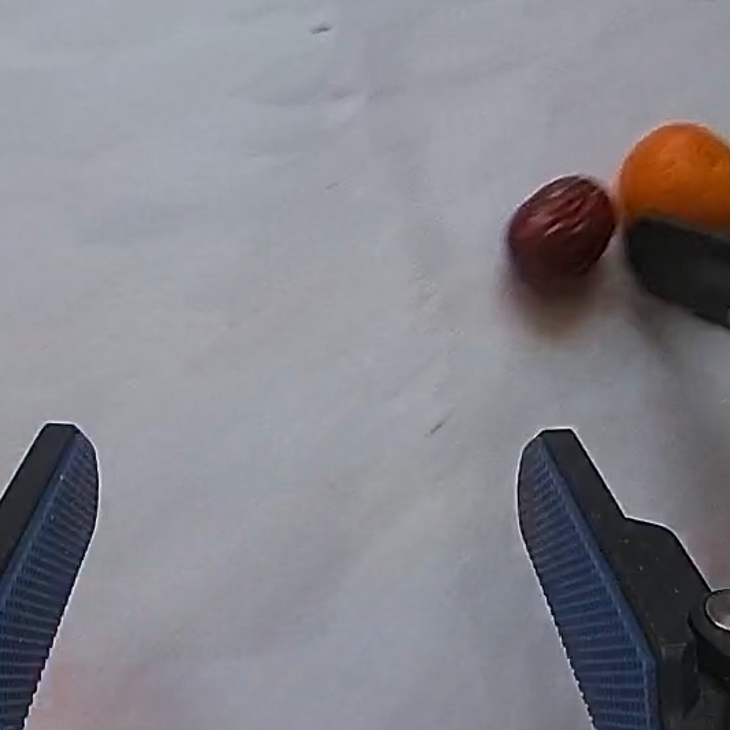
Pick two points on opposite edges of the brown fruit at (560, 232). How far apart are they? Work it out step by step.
Real size ≈ 2.0 cm
Opposite edges: (527, 199), (595, 267)
Size in the image = √((595 − 527)² + (267 − 199)²) = 96 px
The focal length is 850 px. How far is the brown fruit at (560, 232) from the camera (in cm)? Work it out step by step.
Depth = focal length × real size / size in the image = 850 × 2.0 / 96 = 17.7 cm
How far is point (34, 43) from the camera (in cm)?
20.1
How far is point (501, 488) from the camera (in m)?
0.159
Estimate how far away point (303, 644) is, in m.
0.144
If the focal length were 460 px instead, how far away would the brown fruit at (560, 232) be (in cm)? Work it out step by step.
Depth = focal length × real size / size in the image = 460 × 2.0 / 96 = 9.6 cm
